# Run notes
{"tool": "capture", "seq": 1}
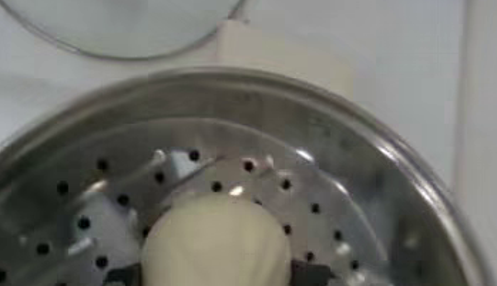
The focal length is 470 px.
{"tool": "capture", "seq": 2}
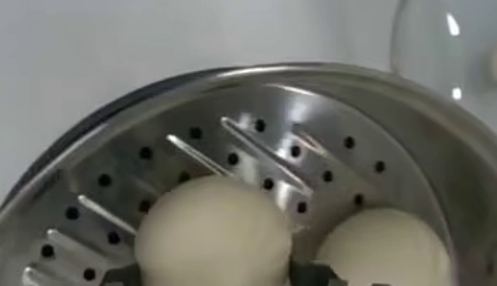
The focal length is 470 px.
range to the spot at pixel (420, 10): 450 mm
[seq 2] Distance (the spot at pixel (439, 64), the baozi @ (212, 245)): 335 mm
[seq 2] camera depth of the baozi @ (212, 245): 213 mm
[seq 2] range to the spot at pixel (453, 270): 301 mm
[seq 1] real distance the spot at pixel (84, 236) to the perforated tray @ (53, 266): 22 mm
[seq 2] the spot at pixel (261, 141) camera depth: 255 mm
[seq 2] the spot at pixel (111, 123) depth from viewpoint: 188 mm
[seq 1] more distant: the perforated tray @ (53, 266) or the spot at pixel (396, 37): The spot at pixel (396, 37)
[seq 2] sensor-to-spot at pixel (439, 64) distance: 460 mm
